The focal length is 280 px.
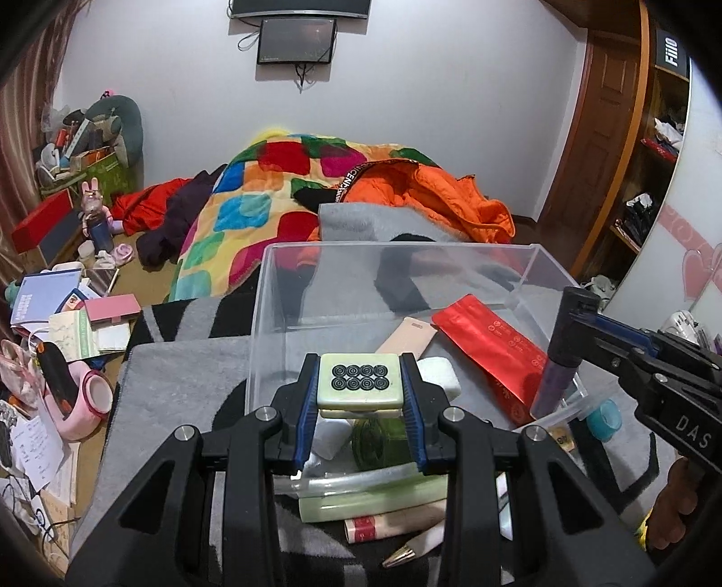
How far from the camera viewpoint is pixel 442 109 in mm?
1422

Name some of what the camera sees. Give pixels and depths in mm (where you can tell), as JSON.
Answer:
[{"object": "dark tube", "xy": [553, 384], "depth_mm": 133}, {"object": "red foil pouch", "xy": [489, 343], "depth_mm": 212}, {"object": "pale green mahjong tile", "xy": [359, 380], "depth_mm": 104}, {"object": "green bottle", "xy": [379, 440]}, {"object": "clear bin", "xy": [532, 267]}]

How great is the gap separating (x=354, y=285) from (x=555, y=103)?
2411mm

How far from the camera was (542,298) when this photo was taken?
23.2 centimetres

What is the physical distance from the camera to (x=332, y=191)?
586 mm

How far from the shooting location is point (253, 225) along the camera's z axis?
536 mm

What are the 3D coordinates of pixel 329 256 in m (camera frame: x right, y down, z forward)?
(-0.023, -0.026, 0.202)

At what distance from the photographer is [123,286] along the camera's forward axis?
0.571m

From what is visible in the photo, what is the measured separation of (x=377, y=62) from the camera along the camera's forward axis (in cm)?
116.7

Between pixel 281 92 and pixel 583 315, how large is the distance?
165.9 centimetres

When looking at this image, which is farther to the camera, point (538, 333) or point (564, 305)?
point (538, 333)

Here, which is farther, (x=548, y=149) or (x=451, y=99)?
(x=548, y=149)

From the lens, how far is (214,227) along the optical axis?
1.723ft

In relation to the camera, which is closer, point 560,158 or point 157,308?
point 157,308

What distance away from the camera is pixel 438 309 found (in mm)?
261

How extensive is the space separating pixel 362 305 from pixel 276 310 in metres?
0.079

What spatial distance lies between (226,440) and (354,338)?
6.44 inches

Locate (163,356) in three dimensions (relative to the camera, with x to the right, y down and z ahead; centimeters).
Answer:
(-16.1, 5.3, 17.9)
